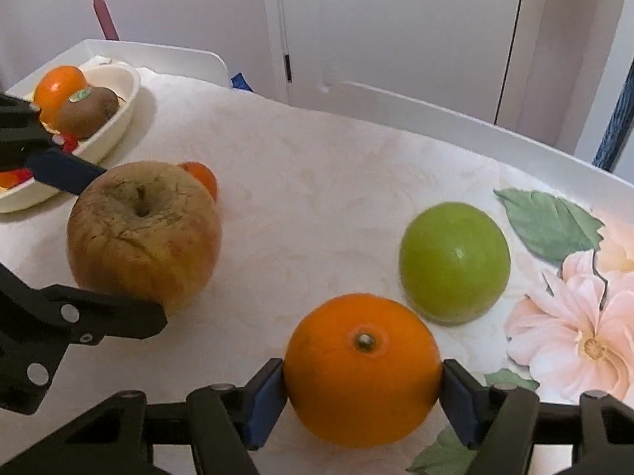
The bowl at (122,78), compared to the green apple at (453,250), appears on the left side in the image.
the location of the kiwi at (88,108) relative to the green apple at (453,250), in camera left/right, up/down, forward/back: 26 centimetres left, 13 centimetres up and 10 centimetres forward
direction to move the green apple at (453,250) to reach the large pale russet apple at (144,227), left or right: left
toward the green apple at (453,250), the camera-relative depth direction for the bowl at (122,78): closer
